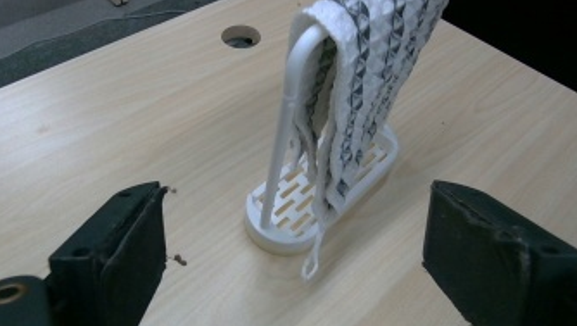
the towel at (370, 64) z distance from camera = 19 centimetres.
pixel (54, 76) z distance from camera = 39 centimetres.
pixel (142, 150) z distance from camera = 35 centimetres.
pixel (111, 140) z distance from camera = 35 centimetres.
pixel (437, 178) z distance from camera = 37 centimetres.
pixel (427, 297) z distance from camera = 29 centimetres.
